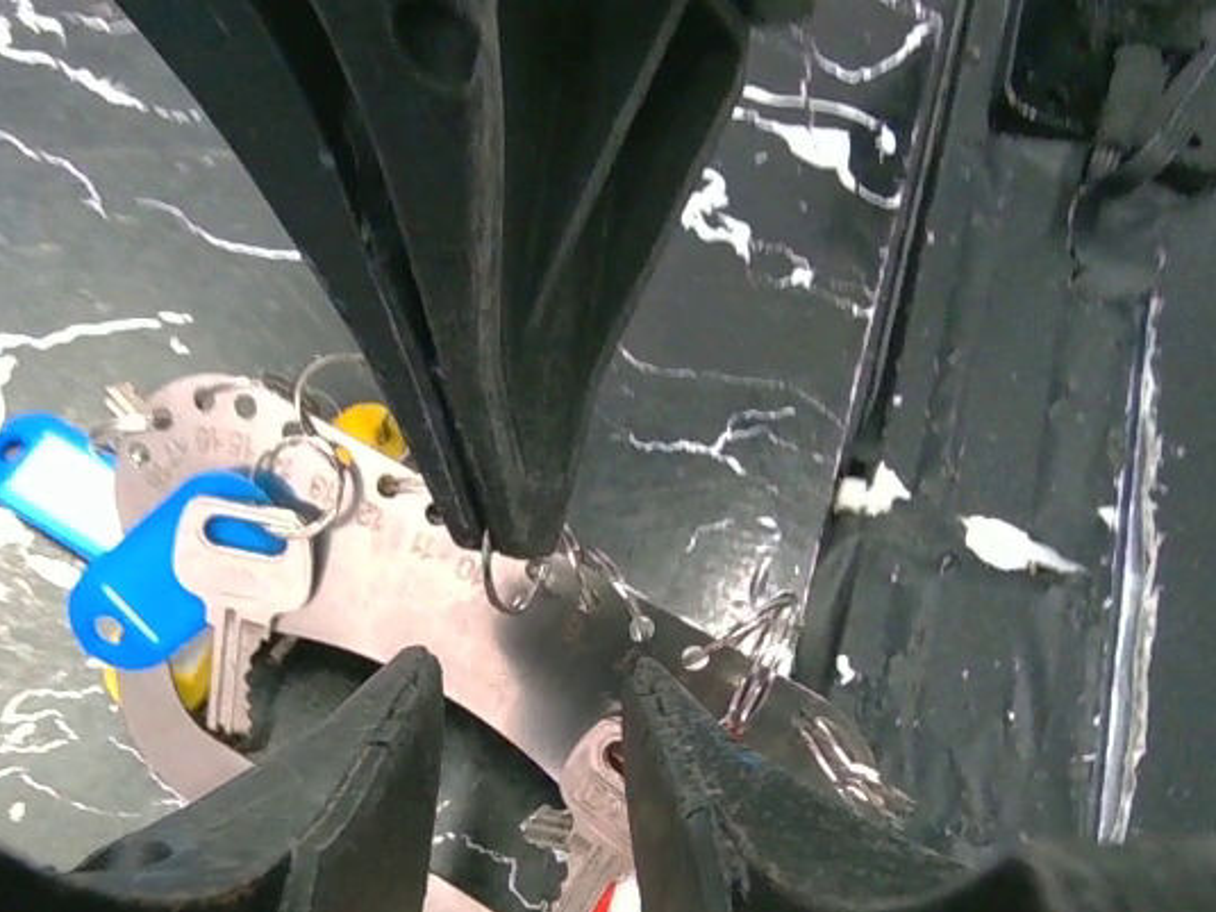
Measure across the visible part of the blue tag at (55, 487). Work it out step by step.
True size ≈ 2.1 cm
Edge pixels: (30, 523), (88, 442)
Apparent size = √((88 − 30)² + (523 − 442)²) = 100 px
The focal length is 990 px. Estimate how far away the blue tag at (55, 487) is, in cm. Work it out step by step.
Distance = focal length × true size ÷ apparent size = 990 × 2.1 ÷ 100 = 20.8 cm
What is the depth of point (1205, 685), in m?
0.220
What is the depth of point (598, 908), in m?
0.167
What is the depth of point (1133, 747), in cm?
21.2
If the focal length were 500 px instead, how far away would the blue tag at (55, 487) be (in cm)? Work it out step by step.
Distance = focal length × true size ÷ apparent size = 500 × 2.1 ÷ 100 = 10.5 cm
